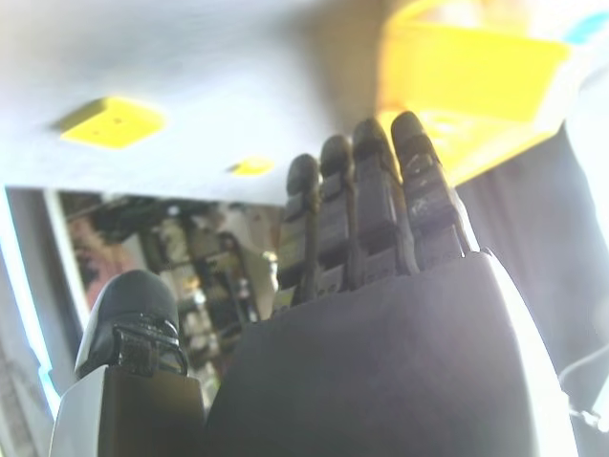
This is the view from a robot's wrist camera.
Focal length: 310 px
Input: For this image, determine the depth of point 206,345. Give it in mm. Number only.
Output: 1434
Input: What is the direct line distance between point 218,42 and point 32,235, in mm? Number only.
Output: 410
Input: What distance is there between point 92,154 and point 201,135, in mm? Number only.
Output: 81
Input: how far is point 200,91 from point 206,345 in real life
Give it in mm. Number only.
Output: 1417
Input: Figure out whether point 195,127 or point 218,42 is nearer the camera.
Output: point 218,42
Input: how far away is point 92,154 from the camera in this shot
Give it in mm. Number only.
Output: 252
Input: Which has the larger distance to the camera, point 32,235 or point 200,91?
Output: point 32,235
